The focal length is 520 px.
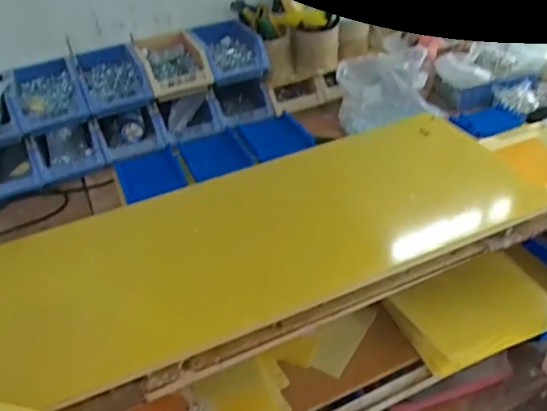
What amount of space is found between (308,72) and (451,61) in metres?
0.317

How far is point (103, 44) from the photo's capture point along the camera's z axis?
45.41 inches

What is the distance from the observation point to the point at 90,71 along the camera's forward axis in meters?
1.136

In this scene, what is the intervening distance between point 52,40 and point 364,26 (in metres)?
0.696

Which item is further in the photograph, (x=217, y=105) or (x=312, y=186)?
(x=217, y=105)

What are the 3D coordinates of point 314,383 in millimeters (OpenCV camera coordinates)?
(88, 383, 1123)

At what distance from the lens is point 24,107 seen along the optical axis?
1029 mm

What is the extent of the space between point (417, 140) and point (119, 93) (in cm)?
58.3

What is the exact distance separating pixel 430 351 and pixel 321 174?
549 mm

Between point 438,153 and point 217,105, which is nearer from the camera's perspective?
point 438,153

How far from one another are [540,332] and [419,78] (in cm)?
60.7

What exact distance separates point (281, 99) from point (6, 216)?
642mm

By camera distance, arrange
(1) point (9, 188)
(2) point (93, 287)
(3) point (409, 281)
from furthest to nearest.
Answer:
(1) point (9, 188), (3) point (409, 281), (2) point (93, 287)

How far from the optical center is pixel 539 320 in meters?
1.155

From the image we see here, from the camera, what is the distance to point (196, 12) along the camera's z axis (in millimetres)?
1234

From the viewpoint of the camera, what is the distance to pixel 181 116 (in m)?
1.175

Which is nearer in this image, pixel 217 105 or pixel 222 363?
pixel 222 363

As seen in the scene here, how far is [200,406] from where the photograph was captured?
991 mm

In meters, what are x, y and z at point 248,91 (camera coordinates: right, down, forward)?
(-0.063, -0.282, 1.292)

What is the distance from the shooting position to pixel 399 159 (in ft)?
2.921

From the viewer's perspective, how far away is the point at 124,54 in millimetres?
1177

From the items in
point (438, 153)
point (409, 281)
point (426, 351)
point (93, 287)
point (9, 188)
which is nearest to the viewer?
point (93, 287)

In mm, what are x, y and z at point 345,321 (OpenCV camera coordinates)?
(165, 264, 1191)
